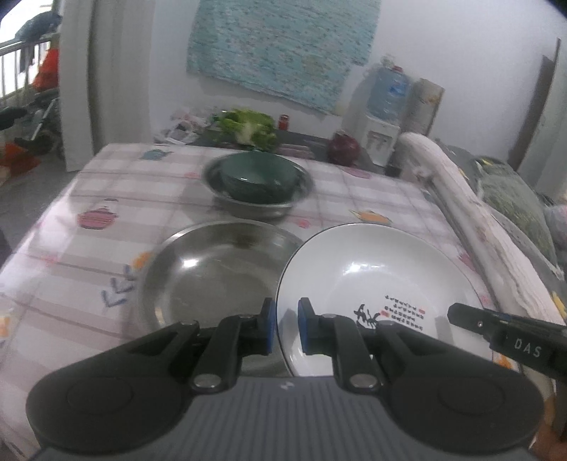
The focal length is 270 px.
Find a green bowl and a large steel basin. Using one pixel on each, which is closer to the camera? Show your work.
Green bowl: at (257, 177), depth ~ 36.3 cm
Large steel basin: at (209, 273), depth ~ 29.0 cm
Comparison: 29.0 < 36.3
Closer: large steel basin
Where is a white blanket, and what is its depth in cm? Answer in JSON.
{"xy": [471, 199], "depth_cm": 49.6}
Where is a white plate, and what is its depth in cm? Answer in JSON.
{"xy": [376, 284], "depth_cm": 20.6}
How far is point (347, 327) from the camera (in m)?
0.094
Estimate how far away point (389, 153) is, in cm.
191.9
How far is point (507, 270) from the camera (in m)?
0.355
